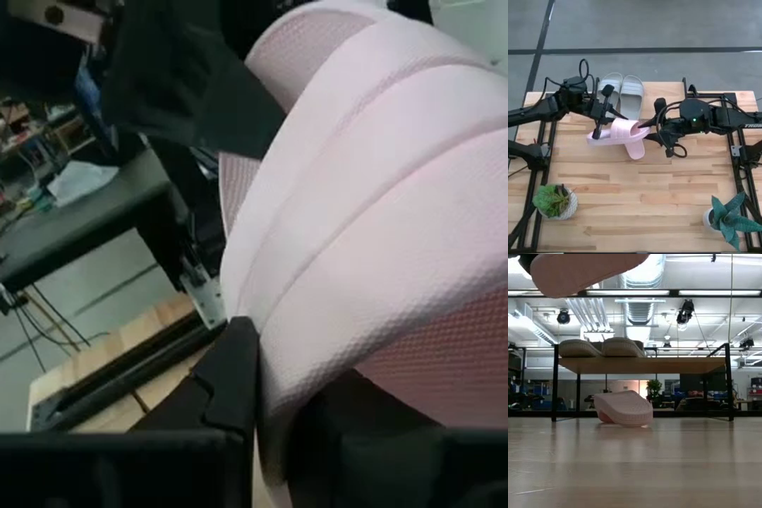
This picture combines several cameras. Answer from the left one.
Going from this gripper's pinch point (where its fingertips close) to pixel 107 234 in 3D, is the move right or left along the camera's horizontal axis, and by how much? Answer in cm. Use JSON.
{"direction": "left", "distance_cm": 30.1}

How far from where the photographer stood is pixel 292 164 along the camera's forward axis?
0.11 metres

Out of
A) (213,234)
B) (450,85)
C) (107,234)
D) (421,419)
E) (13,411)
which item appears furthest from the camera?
(13,411)

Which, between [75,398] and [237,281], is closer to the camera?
[237,281]

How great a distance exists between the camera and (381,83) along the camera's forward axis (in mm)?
100

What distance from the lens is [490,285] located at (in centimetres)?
6.6

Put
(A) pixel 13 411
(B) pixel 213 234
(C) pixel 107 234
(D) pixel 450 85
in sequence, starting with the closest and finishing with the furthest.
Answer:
1. (D) pixel 450 85
2. (B) pixel 213 234
3. (C) pixel 107 234
4. (A) pixel 13 411

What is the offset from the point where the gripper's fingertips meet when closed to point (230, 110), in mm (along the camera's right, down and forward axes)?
(-9, -66, 38)

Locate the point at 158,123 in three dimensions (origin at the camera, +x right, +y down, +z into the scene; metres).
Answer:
(-0.036, -0.049, 0.170)

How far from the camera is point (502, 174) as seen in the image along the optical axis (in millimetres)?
75

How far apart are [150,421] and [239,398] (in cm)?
1.4

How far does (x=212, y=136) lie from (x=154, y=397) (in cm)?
54.5

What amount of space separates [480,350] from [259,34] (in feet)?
0.54

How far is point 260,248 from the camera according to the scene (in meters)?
0.11

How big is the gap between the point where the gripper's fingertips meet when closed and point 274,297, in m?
0.02

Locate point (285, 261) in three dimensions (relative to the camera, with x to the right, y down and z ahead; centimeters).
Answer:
(0.6, 0.2, 9.9)

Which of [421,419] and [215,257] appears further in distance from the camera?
[215,257]

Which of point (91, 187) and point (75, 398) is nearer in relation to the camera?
point (75, 398)

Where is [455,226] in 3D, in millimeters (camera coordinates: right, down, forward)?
(31, -4, 73)

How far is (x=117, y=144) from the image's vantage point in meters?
1.10

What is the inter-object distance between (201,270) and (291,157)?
67.1 centimetres

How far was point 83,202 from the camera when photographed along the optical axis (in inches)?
40.69

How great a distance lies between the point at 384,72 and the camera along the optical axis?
0.10 meters

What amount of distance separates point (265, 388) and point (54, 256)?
92.0 centimetres

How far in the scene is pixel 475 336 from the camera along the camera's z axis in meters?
0.12

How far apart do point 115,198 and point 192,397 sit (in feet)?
3.11

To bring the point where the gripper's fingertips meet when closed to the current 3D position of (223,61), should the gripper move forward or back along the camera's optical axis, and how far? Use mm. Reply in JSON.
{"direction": "forward", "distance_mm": 40}
